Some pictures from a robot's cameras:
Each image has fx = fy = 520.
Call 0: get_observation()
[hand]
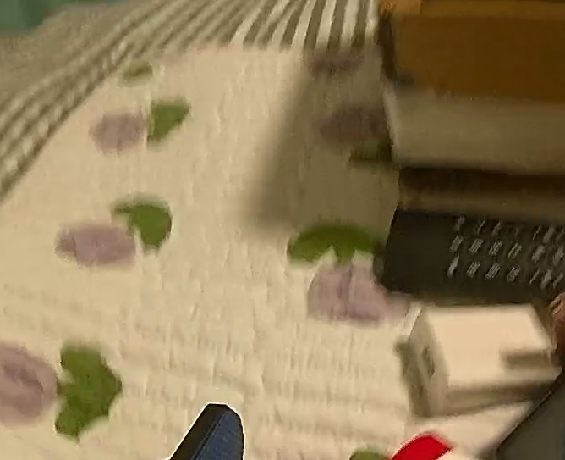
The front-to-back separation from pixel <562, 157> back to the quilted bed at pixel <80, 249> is 1.8 in.
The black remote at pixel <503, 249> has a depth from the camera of 8.8 in.
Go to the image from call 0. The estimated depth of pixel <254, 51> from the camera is 15.3 in.
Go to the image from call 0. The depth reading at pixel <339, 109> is 13.1 in.
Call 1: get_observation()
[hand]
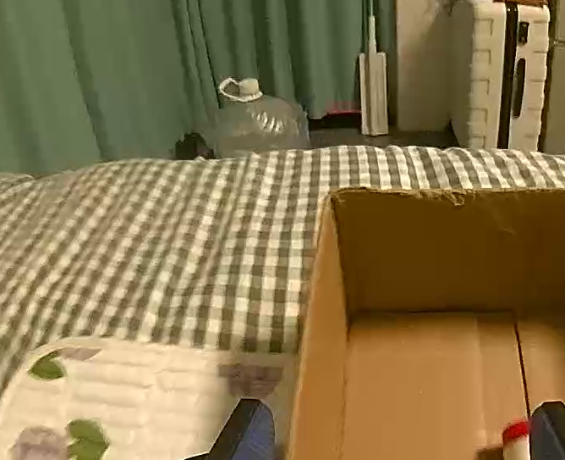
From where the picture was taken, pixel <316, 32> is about 81.8 in away.
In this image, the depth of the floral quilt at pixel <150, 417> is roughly 12.6 in.
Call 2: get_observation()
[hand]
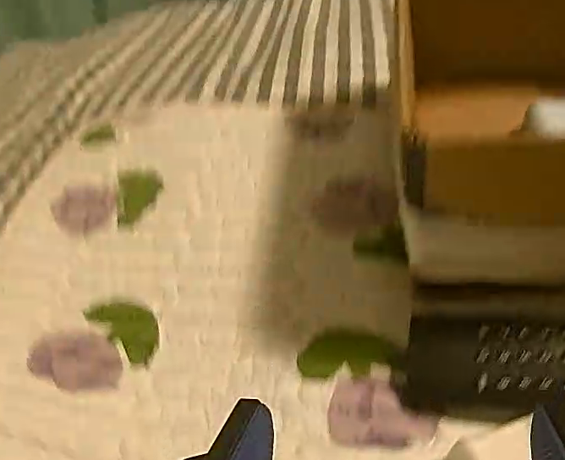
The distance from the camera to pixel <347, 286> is 10.0 in.
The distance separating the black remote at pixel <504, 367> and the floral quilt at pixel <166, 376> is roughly 5.9 in.
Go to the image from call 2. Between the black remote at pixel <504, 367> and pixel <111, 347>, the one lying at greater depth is pixel <111, 347>.
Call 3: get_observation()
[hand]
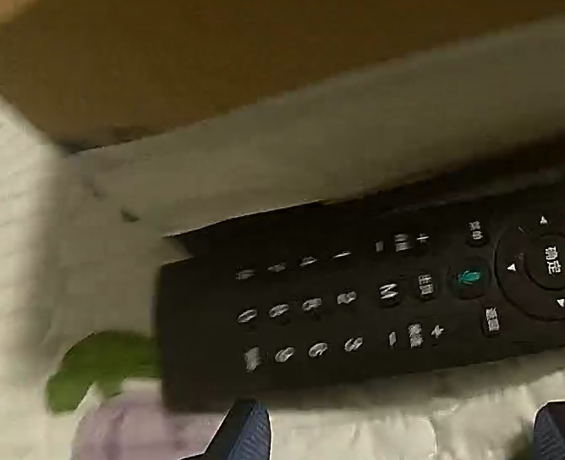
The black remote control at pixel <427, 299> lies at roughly 4.7 in from the camera.
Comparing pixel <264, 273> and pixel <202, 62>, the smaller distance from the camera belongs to pixel <202, 62>.
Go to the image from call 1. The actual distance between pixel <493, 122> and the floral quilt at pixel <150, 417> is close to 64.9 in.
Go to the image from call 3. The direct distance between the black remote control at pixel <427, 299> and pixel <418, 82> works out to 2.0 in.
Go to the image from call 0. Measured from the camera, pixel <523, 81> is 7.6 in away.
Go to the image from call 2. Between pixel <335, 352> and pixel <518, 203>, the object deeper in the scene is pixel <335, 352>.
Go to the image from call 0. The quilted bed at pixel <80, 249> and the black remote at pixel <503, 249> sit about 8.5 in from each other.
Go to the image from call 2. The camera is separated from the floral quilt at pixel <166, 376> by 8.9 in.
